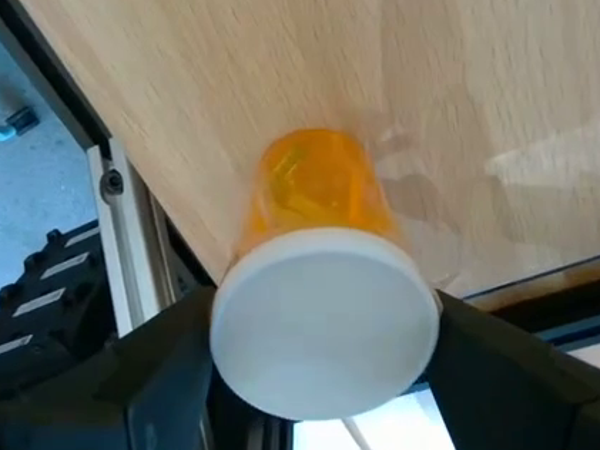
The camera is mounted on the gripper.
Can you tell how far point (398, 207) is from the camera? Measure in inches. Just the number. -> 5.9
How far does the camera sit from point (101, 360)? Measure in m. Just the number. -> 0.067
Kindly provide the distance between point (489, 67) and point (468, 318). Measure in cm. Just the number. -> 7.2
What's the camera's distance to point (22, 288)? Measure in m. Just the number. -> 0.359
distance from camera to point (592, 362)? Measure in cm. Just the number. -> 19.3
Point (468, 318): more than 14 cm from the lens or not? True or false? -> false
